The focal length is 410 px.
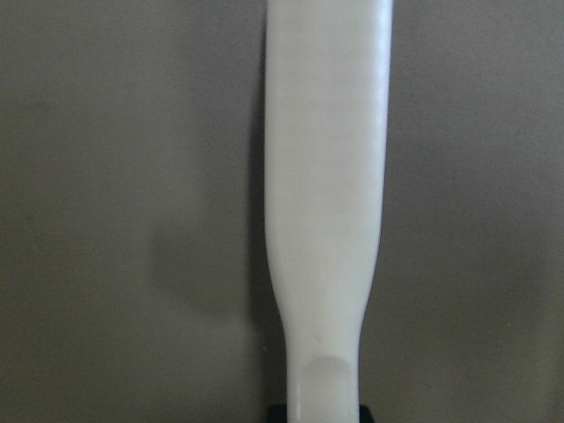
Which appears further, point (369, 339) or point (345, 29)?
point (369, 339)

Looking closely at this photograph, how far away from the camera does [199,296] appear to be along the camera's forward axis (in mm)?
212

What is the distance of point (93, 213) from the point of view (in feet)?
0.685

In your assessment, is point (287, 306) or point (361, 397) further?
point (361, 397)

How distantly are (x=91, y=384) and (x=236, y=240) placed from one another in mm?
109

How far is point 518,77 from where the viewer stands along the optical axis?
0.674ft

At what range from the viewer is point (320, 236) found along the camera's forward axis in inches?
6.18

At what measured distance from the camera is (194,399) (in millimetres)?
215

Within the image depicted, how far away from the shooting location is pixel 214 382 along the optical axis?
0.214 meters

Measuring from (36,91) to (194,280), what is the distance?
12.5cm

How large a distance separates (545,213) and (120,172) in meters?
0.219

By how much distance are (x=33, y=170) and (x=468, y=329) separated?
0.239m

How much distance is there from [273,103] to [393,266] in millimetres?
104

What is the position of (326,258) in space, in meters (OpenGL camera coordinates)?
(0.017, -0.019, -0.156)

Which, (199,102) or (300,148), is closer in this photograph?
(300,148)

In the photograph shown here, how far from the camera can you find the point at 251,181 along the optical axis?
20.8cm

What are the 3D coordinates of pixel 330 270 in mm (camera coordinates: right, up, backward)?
(18, -23, -156)

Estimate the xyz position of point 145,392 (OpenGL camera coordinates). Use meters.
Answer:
(-0.072, -0.096, -0.214)

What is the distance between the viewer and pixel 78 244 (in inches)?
8.26

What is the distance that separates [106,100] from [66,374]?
0.144m

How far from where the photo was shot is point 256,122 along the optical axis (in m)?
0.206
